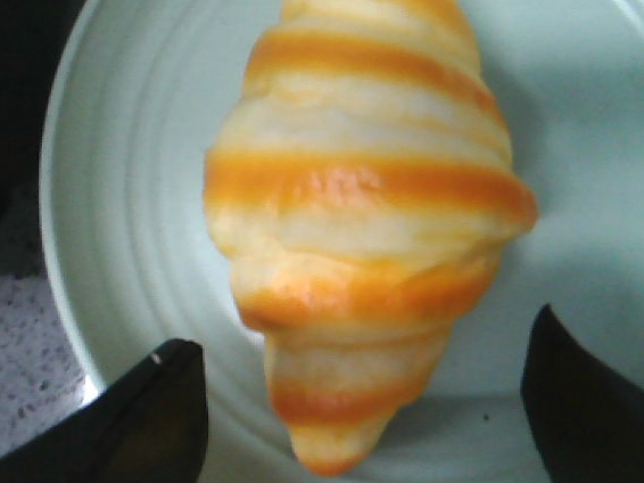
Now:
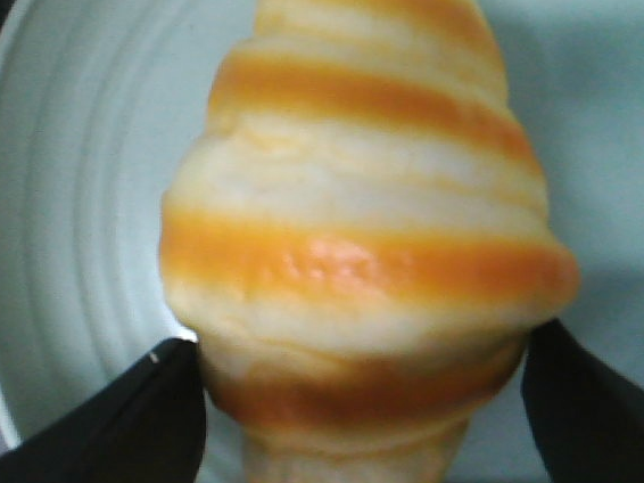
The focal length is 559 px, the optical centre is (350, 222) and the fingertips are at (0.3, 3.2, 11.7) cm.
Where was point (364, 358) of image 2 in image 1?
[370, 257]
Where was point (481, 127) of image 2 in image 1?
[460, 85]
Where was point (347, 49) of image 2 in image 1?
[358, 25]
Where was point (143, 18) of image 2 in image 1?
[186, 14]
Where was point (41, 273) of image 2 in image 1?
[100, 223]
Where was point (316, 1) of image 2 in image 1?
out of view
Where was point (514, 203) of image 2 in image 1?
[485, 144]
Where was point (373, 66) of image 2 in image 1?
[378, 37]
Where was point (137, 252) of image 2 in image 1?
[178, 208]
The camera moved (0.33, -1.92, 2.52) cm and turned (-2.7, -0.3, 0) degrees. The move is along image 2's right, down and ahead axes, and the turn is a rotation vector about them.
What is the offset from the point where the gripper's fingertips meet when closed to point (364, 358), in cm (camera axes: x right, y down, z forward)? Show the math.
In image 1: (370, 257)
Lens distortion: small
With the camera's turn undone = (370, 257) rotated by (2.7, 0.3, 0) degrees = (373, 231)
Parallax in y = 231 - 358 = -127 px
Pixels from centre = 231 - 222 = 9 px
Depth = (focal length * move down - pixels from centre * move ahead) / parallax = (559 * (-1.92) - 9 * 2.52) / (-127) = (-1073.28 - 22.68) / (-127) = -1095.96 / (-127) = 8.6 cm
Right of the camera = (x - centre x) * depth / focal length = (364 - 350) * 8.6 / 559 = 0.2 cm
Down from the camera = (y - centre y) * depth / focal length = (358 - 222) * 8.6 / 559 = 2.1 cm
Offset = (right, down, depth) - fingertips = (0.2, 2.1, 8.6) - (0.3, 3.2, 11.7) = (-0.1, -1.1, -3.1) cm
Is that point where the fingertips would close? no
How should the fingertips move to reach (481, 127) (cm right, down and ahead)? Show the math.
In image 1: (460, 85)
Lens distortion: small
With the camera's turn undone = (460, 85) rotated by (2.7, 0.3, 0) degrees = (464, 57)
Parallax in y = 57 - 127 = -70 px
Pixels from centre = 57 - 222 = -165 px
Depth = (focal length * move down - pixels from centre * move ahead) / parallax = (559 * (-1.92) - (-165) * 2.52) / (-70) = (-1073.28 - (-415.8)) / (-70) = -657.48 / (-70) = 9.4 cm
Right of the camera = (x - centre x) * depth / focal length = (481 - 350) * 9.4 / 559 = 2.2 cm
Down from the camera = (y - centre y) * depth / focal length = (127 - 222) * 9.4 / 559 = -1.6 cm
Offset = (right, down, depth) - fingertips = (2.2, -1.6, 9.4) - (0.3, 3.2, 11.7) = (1.9, -4.8, -2.3) cm
Is that point where the fingertips would close? no
